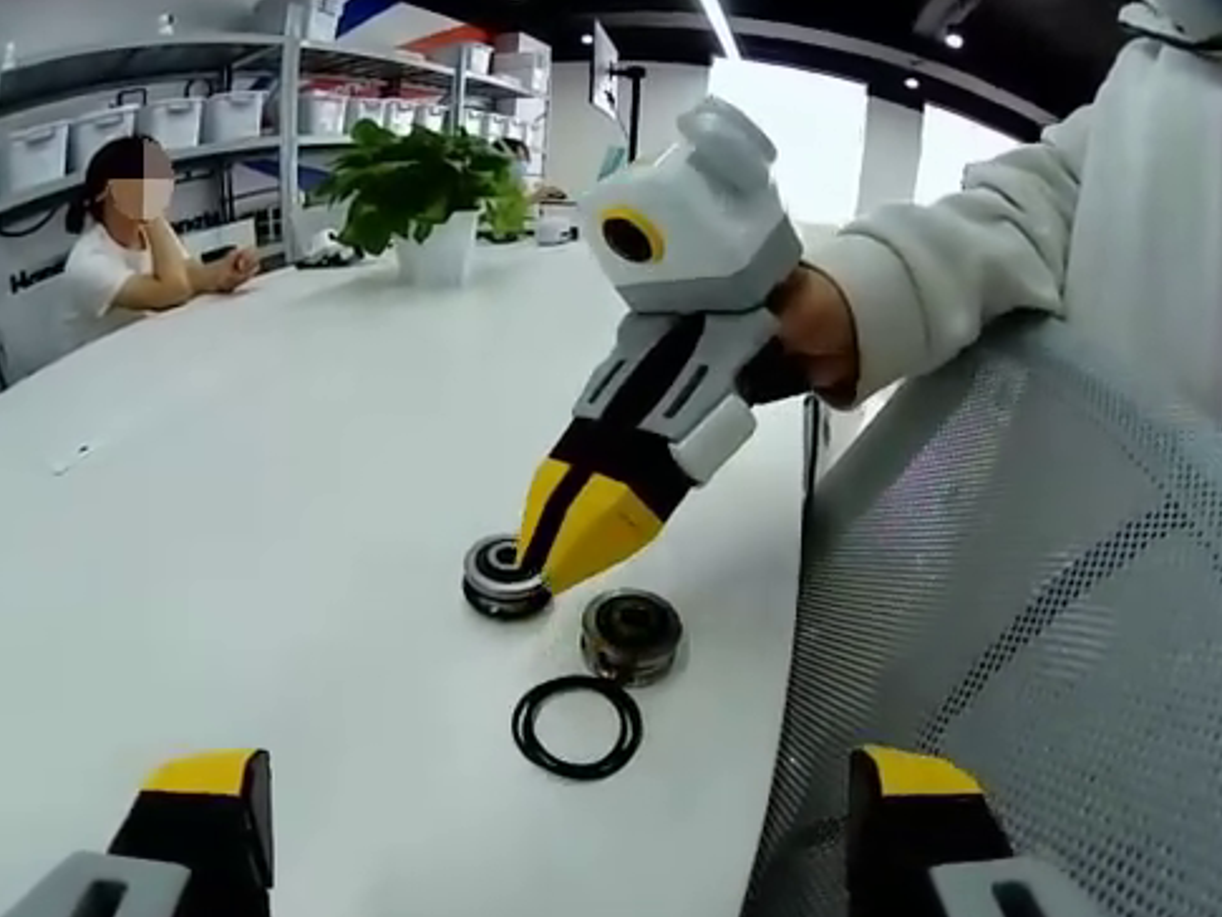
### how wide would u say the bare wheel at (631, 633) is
1.6 inches

